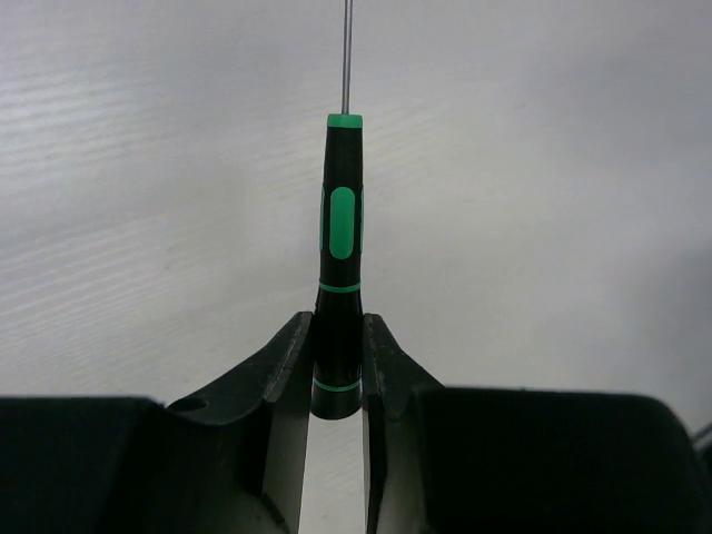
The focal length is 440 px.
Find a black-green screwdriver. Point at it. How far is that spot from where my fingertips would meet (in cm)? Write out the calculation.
Where the fingertips would meet: pixel (335, 323), depth ~ 14.9 cm
Black-green screwdriver: pixel (339, 239), depth ~ 12.6 cm
Forward = object depth - fingertip depth = 12.6 - 14.9 = -2.3 cm
Right of the fingertips ~ 0.2 cm
Down from the fingertips ~ -2.7 cm
Straight-line distance = sqrt(forward**2 + right**2 + down**2) = sqrt((-2.3)**2 + 0.2**2 + (-2.7)**2) = 3.6 cm
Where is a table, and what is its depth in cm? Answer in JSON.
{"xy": [556, 167], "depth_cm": 26.2}
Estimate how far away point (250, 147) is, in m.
0.194
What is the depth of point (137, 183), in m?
0.179
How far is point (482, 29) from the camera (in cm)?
23.0
